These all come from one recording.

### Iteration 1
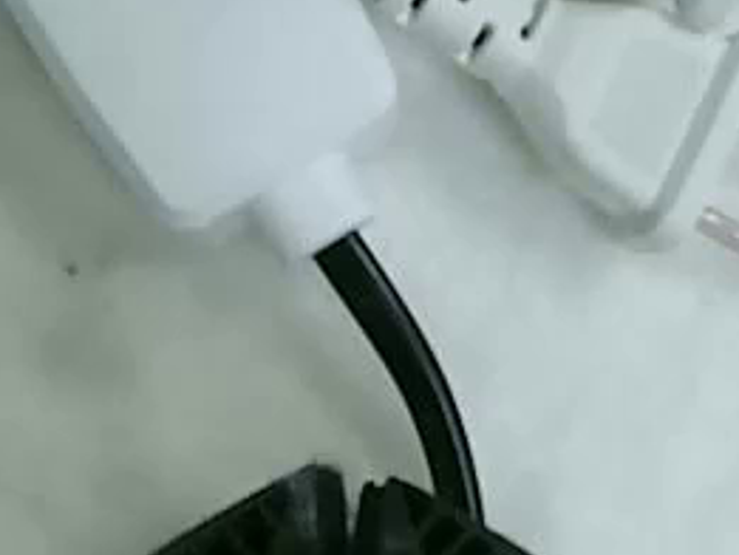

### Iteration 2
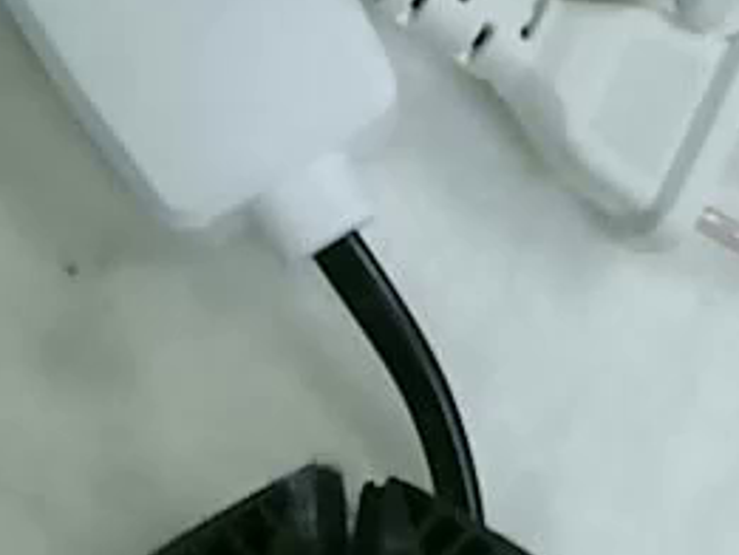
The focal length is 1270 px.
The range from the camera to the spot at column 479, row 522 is 13.0 cm.
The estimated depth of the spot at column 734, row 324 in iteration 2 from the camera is 13.4 cm.
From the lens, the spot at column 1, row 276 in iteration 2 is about 13.8 cm away.
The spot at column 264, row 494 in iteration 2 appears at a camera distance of 12.2 cm.
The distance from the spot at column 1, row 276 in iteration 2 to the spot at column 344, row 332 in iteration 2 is 3.7 cm.
